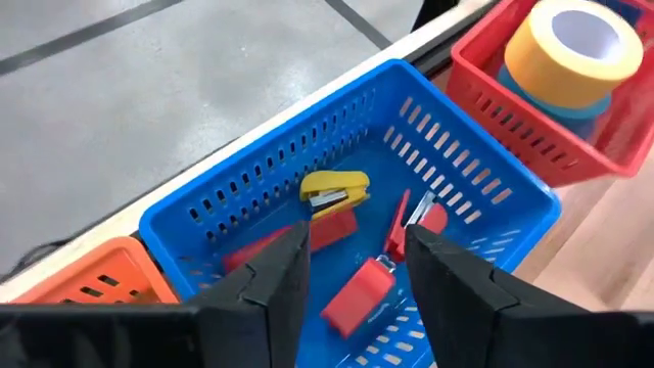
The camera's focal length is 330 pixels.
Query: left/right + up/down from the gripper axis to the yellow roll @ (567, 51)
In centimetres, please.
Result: You'd move 11.0 centimetres right and 6.3 centimetres up.
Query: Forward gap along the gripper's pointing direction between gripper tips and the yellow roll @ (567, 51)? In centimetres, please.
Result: Still 8.2 centimetres.
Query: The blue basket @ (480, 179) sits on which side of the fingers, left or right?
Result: Pretty sure it's right.
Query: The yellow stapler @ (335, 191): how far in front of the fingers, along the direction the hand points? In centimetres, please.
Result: Roughly 7.1 centimetres ahead of the tips.
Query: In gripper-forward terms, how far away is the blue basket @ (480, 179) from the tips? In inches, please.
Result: Still 2.7 inches.
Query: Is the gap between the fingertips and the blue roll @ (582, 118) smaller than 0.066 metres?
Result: No.
